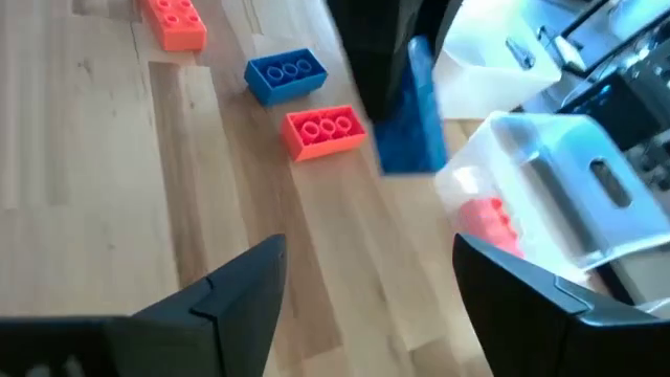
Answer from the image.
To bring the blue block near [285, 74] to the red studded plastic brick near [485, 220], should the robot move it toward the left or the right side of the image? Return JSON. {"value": "right"}
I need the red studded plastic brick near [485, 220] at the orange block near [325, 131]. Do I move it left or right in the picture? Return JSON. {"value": "left"}
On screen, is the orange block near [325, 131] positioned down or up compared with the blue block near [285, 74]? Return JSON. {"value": "down"}
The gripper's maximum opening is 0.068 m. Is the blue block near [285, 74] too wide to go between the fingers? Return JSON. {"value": false}
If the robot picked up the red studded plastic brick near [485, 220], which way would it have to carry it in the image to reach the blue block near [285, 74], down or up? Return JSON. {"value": "up"}
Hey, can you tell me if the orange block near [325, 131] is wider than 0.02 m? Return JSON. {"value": true}
